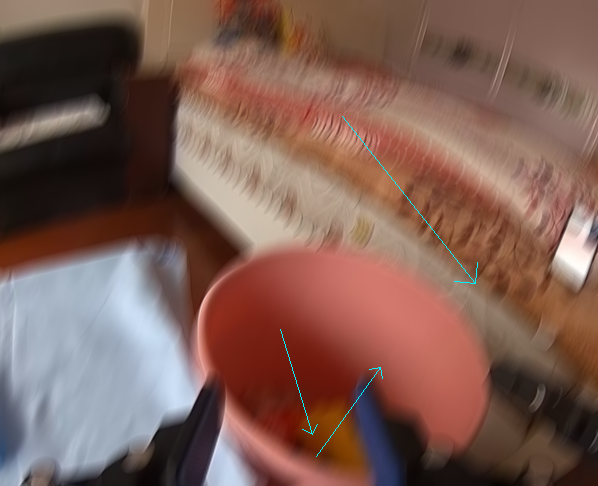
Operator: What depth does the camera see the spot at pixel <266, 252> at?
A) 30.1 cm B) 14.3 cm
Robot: A) 30.1 cm
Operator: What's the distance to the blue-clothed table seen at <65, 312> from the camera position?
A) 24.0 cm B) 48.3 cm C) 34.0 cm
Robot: A) 24.0 cm
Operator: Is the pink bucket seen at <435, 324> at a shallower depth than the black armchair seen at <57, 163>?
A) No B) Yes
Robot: B) Yes
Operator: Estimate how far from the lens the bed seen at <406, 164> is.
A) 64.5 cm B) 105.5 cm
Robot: A) 64.5 cm
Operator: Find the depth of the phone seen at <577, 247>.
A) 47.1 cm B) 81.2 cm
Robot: A) 47.1 cm
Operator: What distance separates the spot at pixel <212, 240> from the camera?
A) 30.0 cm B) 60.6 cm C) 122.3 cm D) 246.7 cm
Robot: C) 122.3 cm
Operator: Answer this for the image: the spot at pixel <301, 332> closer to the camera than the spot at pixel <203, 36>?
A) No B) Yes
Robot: B) Yes
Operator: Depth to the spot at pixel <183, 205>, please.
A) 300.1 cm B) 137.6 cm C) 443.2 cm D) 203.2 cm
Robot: B) 137.6 cm
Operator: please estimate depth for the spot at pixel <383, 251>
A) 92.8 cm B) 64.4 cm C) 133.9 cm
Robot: B) 64.4 cm
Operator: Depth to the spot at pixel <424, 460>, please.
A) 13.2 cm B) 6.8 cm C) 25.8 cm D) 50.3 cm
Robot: B) 6.8 cm
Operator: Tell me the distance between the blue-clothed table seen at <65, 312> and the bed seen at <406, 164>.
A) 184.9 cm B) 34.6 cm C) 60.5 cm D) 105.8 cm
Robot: C) 60.5 cm
